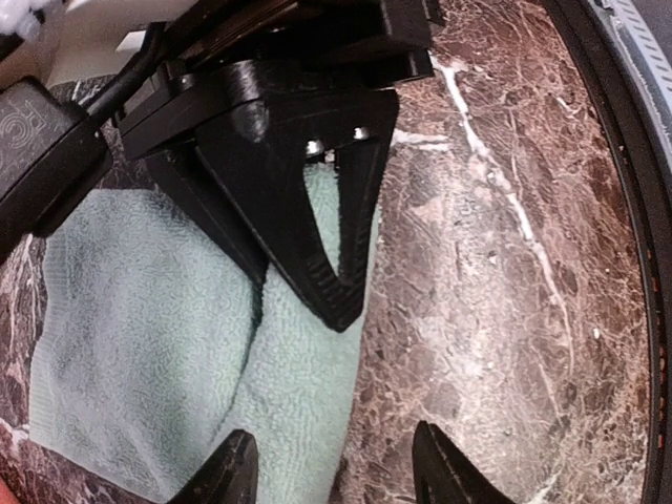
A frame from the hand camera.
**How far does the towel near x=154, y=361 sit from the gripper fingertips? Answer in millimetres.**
86mm.

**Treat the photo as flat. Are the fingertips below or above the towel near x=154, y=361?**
Below.

